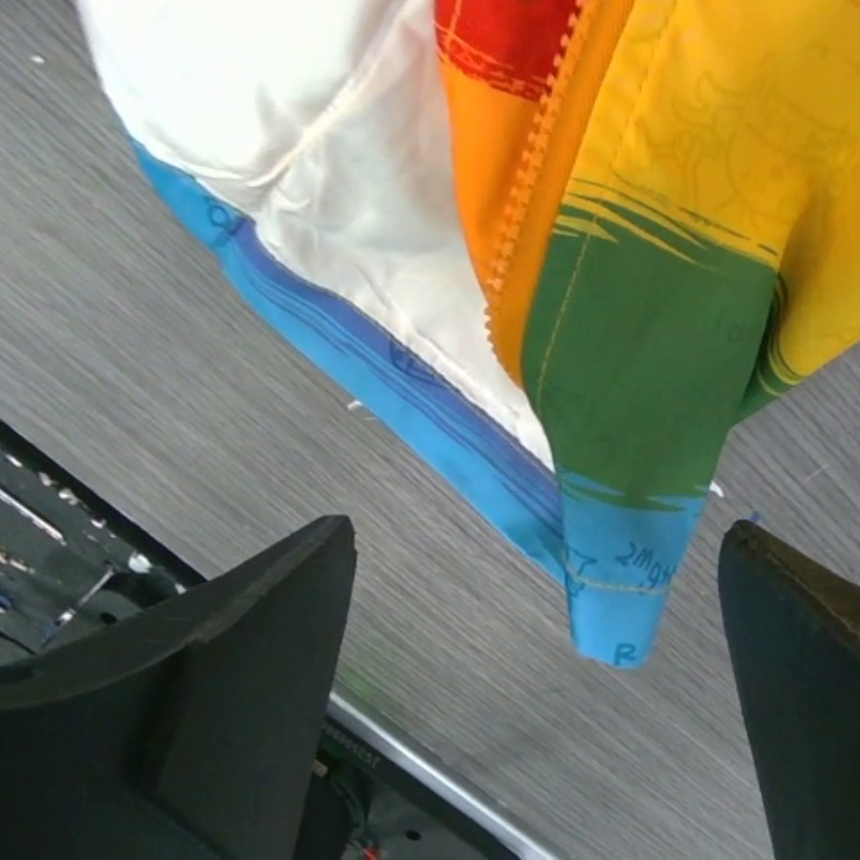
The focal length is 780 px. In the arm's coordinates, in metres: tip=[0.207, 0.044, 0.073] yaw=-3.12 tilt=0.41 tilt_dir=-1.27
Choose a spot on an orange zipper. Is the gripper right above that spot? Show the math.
Orange zipper: at (520, 264)
Where the gripper would land: (563, 396)
Error right in the picture ~ -0.004 m
Error up in the picture ~ 0.047 m
Picture right, in the arm's axes = (cos(yaw), sin(yaw)) = (cos(-3.12), sin(-3.12)) = (-1.000, -0.022)
Picture up, in the arm's axes = (-sin(yaw), cos(yaw)) = (0.022, -1.000)
Move = error right * picture right + error up * picture up = -0.004 * (-1.000, -0.022) + 0.047 * (0.022, -1.000) = (0.005, -0.047) m
New position = tip + move = (0.207, 0.044) + (0.005, -0.047) = (0.212, -0.003) m
Length of the move = sqrt(0.005**2 + (-0.047)**2) = 0.047 m
Lined up (within 0.02 m)? 0.047 >= 0.02, so no
